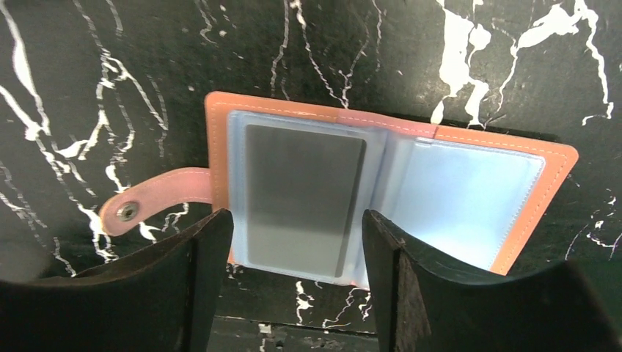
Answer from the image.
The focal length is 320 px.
How far away from the viewer does pixel (83, 24) sit? A rough figure will do. Reply in plain English.
It's about 13 centimeters away.
Give the depth of pixel (354, 191) relative to the camera. A rough figure will do. Reply in plain English.
I'd estimate 15 centimeters.
how far is it pixel (546, 273) to pixel (221, 84)
A rough figure will do. Reply in plain English.
I'd say 13 centimeters.
